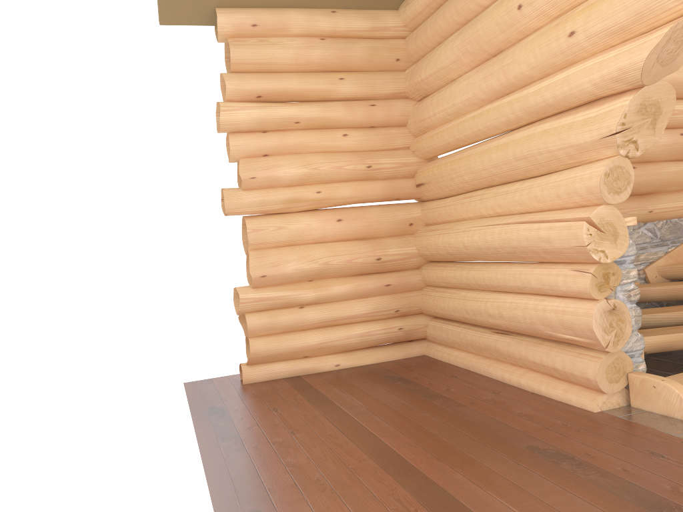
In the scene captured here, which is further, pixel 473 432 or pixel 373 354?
pixel 373 354

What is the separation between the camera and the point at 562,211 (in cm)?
502

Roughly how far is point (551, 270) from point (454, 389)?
1531mm

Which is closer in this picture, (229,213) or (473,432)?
(473,432)

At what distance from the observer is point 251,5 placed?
6.93m

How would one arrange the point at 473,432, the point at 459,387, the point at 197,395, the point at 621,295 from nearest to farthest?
the point at 473,432
the point at 621,295
the point at 459,387
the point at 197,395

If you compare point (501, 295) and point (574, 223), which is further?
point (501, 295)

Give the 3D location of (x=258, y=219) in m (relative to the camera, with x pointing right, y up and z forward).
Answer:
(-0.99, 0.43, 7.04)

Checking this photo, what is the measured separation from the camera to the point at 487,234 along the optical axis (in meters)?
5.83

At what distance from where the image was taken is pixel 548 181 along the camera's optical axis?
5.15 meters

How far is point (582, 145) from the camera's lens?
4676mm

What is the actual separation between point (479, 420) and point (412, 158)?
3733 millimetres

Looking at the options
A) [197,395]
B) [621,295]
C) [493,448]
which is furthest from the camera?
[197,395]

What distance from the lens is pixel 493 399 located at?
5.32m

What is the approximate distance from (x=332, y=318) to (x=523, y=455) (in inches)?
141

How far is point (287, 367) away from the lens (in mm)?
7054

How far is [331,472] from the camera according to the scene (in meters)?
3.99

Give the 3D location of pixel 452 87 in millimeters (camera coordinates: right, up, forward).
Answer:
(1194, 1817, 6357)

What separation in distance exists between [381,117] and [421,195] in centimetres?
113

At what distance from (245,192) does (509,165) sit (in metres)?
3.04

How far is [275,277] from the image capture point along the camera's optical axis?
6.95m

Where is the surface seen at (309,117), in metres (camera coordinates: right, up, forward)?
(-0.38, 1.64, 7.02)

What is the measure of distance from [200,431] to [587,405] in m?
3.28
